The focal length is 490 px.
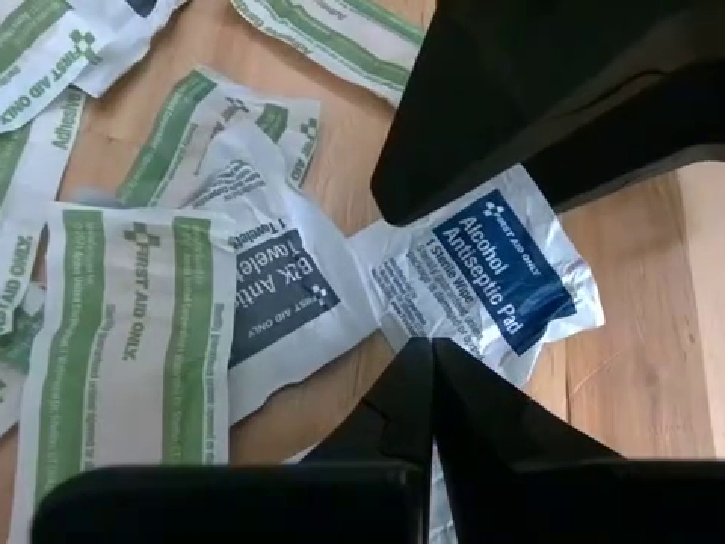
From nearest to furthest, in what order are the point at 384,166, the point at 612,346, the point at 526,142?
the point at 526,142
the point at 384,166
the point at 612,346

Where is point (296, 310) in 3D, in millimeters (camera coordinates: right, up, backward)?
(-14, -8, -109)

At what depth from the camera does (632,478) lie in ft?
0.112

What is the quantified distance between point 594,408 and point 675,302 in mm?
45

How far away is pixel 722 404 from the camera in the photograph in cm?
12.8

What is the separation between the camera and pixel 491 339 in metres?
0.113

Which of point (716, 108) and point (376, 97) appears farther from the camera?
point (376, 97)

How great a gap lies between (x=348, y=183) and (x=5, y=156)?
0.074 m

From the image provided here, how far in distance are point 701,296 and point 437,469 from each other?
0.326 ft

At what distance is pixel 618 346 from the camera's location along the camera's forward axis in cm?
12.7

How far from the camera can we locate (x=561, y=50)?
0.065 metres

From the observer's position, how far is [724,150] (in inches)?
3.93

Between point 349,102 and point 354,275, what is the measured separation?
0.165 ft

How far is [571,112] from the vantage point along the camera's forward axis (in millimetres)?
70

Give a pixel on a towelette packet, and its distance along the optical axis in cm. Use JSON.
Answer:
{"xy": [275, 287], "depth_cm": 11.0}

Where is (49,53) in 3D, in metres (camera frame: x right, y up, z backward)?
(-0.072, 0.050, -0.115)

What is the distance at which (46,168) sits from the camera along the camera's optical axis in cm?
10.7

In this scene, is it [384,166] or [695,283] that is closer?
[384,166]
